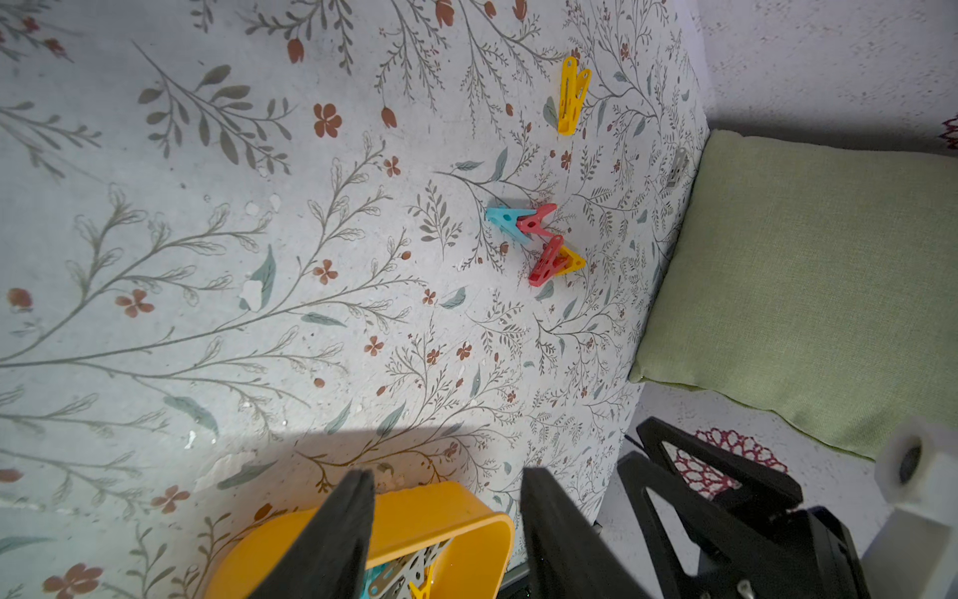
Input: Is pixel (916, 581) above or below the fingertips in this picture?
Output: below
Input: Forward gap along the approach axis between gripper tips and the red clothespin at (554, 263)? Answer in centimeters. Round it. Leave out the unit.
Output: 27
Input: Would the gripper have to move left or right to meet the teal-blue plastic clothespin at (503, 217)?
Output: right
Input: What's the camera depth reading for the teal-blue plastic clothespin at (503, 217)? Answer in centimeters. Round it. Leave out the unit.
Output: 28
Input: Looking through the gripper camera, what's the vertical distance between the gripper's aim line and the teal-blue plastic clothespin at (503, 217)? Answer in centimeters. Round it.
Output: up: 2
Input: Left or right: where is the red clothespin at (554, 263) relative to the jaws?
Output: right
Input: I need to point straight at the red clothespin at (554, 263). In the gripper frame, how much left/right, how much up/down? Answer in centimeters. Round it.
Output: right: 10, down: 4
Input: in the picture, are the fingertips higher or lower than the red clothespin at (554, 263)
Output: lower
